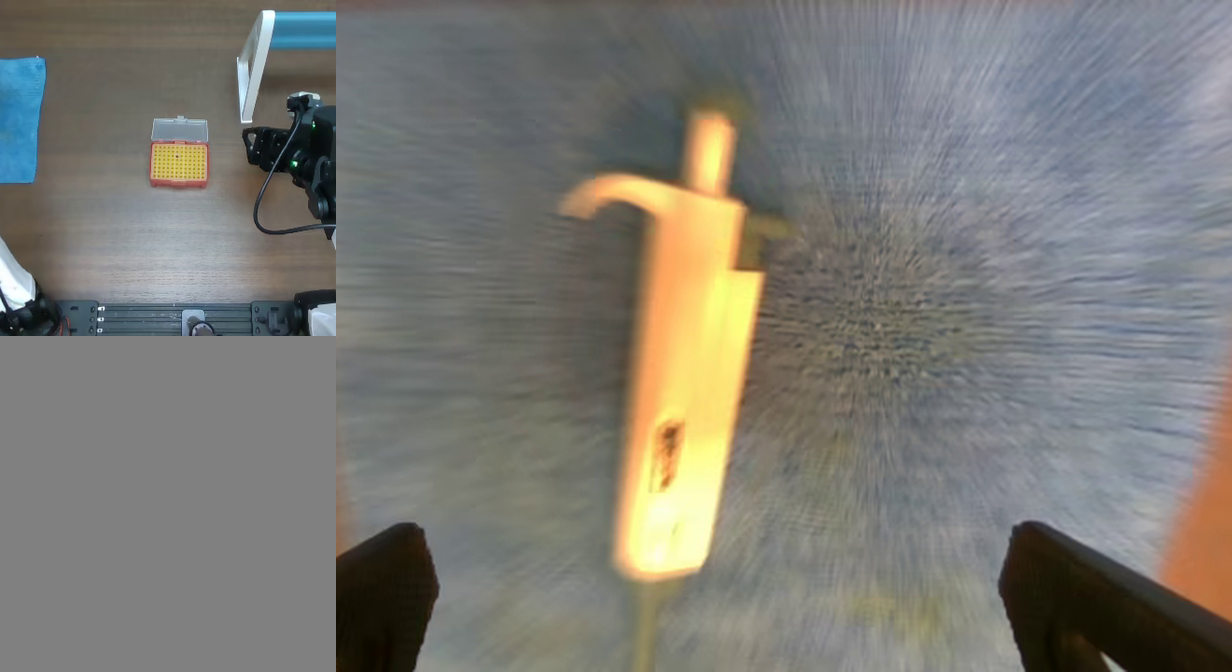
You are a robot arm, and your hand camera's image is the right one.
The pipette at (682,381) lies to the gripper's left.
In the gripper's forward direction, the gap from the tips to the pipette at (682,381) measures 90 millimetres.
